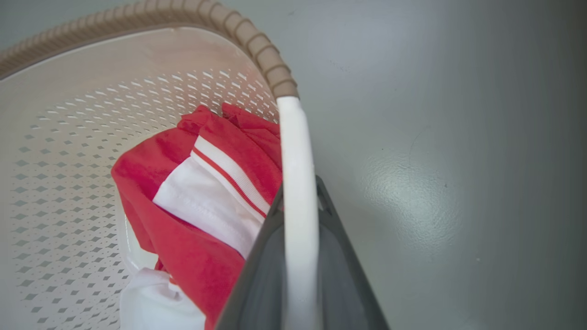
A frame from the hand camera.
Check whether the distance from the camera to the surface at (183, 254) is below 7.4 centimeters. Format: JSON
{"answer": false}

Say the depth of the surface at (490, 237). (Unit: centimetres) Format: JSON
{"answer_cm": 18.0}

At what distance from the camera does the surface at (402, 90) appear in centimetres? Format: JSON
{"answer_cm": 20.6}

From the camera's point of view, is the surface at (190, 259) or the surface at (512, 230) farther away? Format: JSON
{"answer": "surface at (512, 230)"}

